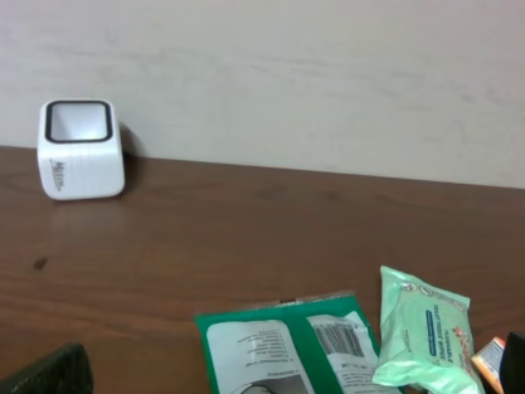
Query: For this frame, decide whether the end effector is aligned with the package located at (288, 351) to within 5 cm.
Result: No
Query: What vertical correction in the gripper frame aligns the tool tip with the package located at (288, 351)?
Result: You'd move 126 mm down.
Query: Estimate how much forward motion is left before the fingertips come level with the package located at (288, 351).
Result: The package located at (288, 351) is 149 mm ahead.
